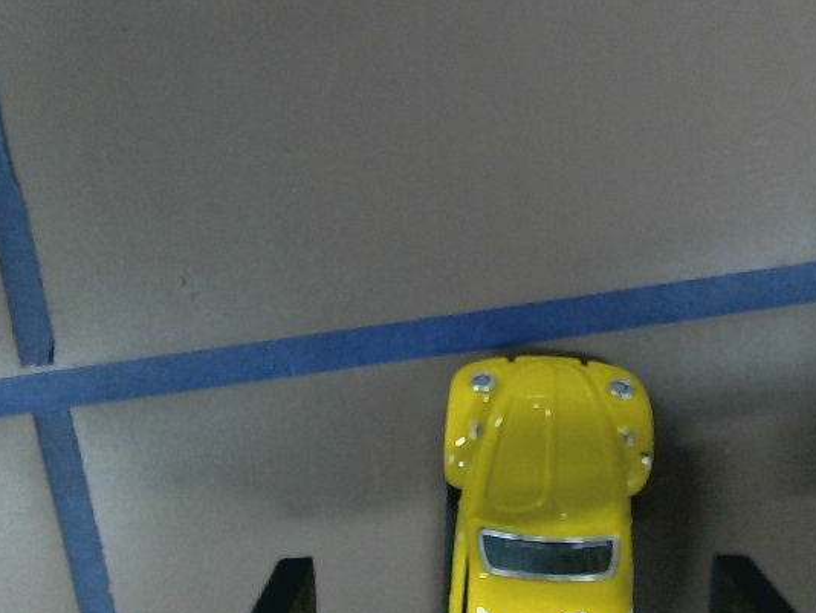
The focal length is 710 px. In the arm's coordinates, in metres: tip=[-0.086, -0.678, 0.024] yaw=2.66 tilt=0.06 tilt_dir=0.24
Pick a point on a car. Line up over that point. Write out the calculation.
Car: at (547, 433)
Spot straight below the gripper: (517, 571)
Error right in the picture: about 0.007 m
Error up in the picture: about 0.031 m
Picture right, in the arm's axes = (cos(yaw), sin(yaw)) = (cos(2.66), sin(2.66)) = (-0.886, 0.463)
Picture up, in the arm's axes = (-sin(yaw), cos(yaw)) = (-0.463, -0.886)
Move = error right * picture right + error up * picture up = 0.007 * (-0.886, 0.463) + 0.031 * (-0.463, -0.886) = (-0.021, -0.024) m
Target = tip + move = (-0.086, -0.678) + (-0.021, -0.024) = (-0.107, -0.702) m
Distance to move = sqrt((-0.021)^2 + (-0.024)^2) = 0.032 m
Lined up to begin with (within 0.02 m)? 0.032 >= 0.02, so no
